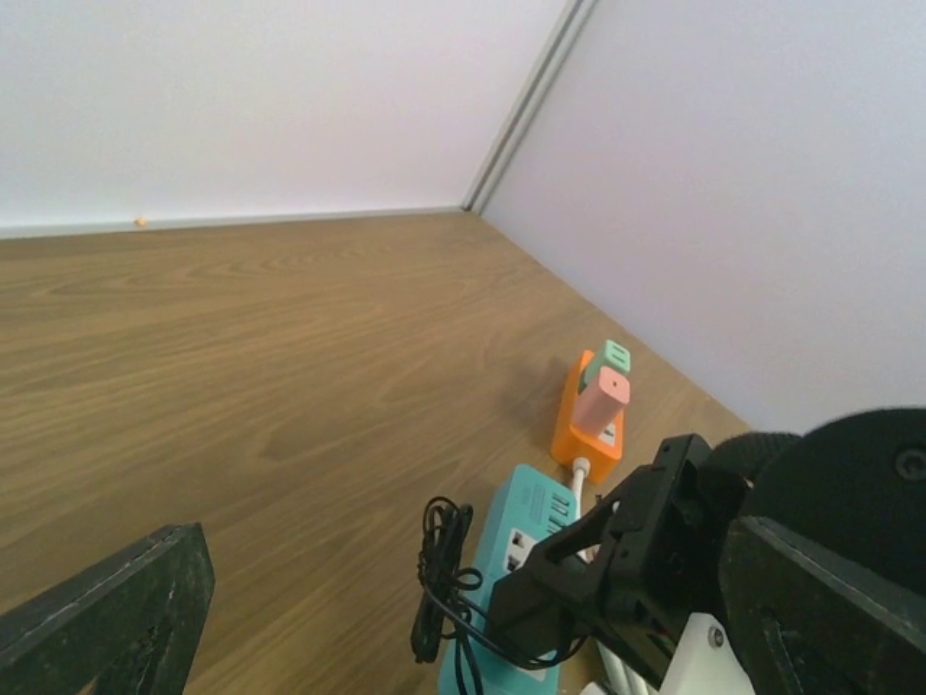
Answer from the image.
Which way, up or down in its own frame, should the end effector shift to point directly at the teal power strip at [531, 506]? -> down
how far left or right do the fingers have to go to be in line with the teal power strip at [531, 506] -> right 4.4 cm
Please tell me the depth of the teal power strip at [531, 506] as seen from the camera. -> 36.0 cm
